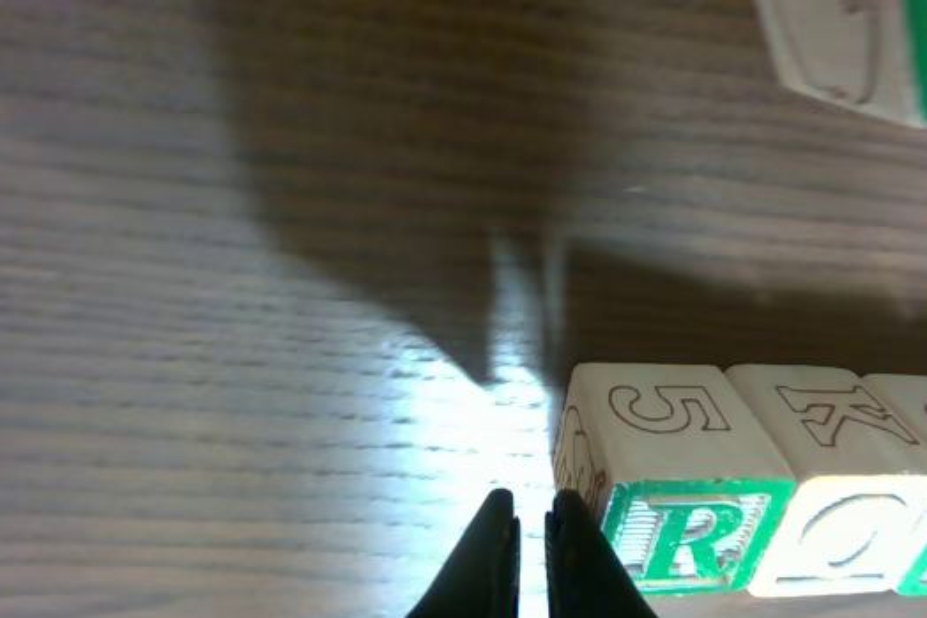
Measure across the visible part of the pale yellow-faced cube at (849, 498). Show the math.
Physical span ≈ 4.1 cm
Edge pixels: (837, 368), (859, 592)
Apparent span = √((859 − 837)² + (592 − 368)²) = 225 px
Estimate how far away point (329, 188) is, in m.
0.086
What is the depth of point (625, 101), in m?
0.085
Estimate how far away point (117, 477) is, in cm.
10.9
